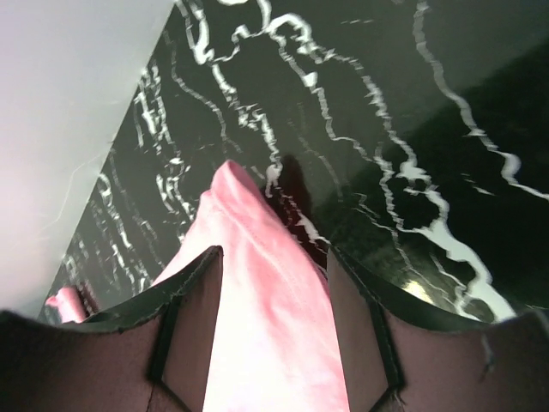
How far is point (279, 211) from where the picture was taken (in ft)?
0.664

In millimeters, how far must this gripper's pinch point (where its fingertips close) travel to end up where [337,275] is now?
34

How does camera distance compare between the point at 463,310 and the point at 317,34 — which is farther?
the point at 317,34

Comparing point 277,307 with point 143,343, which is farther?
point 277,307

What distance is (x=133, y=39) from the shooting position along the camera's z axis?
24.0cm

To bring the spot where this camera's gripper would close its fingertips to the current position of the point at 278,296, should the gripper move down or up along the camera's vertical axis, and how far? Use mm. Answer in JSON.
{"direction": "down", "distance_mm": 31}

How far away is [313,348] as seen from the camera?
0.199 metres

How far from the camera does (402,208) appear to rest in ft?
0.501

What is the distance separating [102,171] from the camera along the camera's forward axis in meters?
0.359

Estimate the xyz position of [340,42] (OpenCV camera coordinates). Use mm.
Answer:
(29, -79, 157)

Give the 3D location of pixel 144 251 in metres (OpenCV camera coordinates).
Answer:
(-0.131, 0.041, 0.329)

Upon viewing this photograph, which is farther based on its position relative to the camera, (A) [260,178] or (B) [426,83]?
(A) [260,178]

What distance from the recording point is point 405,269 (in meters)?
0.157

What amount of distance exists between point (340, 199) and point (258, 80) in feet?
0.278

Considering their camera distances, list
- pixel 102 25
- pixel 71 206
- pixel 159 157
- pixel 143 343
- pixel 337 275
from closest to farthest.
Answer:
pixel 143 343 < pixel 337 275 < pixel 102 25 < pixel 159 157 < pixel 71 206

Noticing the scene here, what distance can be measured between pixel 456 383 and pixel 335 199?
129mm

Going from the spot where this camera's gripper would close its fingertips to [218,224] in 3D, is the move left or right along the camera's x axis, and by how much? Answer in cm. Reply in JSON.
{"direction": "left", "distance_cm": 3.3}

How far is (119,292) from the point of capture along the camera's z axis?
391mm

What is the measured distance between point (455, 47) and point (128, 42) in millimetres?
217

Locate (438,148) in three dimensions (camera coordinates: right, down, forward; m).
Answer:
(0.066, -0.025, 0.138)

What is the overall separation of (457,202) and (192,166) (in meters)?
0.181

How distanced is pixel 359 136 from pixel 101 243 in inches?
13.89

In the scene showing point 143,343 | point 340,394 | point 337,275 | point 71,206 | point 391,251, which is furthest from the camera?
point 71,206

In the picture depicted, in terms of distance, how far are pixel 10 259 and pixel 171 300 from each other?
0.474 meters

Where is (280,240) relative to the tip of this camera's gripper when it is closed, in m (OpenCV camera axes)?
(0.003, -0.002, 0.035)

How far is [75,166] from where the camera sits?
0.334 m

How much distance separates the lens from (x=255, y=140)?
0.670 feet
